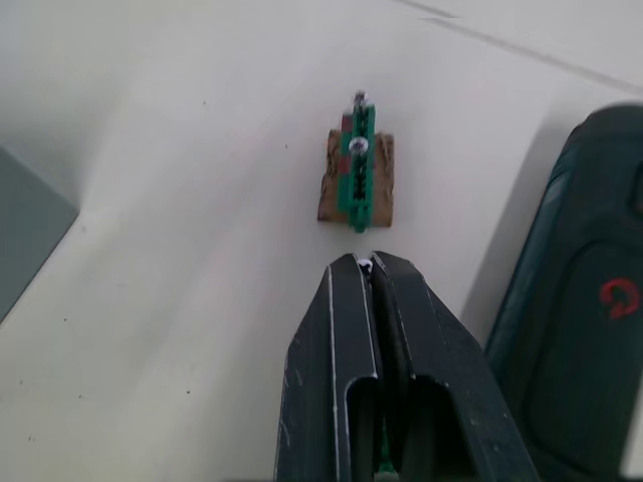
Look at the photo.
What depth does the camera see pixel (472,294) at? (in millimeters) No need to be exact. 137 mm
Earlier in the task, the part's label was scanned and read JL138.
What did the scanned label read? JL138
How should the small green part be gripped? Gently, by its two long sides.
please estimate depth for the small green terminal block at (356,175)
(in millimeters) No need to be exact. 140 mm
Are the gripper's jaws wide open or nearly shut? The gripper's jaws are nearly shut.
From the camera's point of view, is pixel (384,293) or pixel (105,212) farther away? pixel (105,212)
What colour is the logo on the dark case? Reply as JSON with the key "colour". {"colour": "red"}
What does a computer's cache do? It keeps frequently used data close at hand so it can be reached faster.
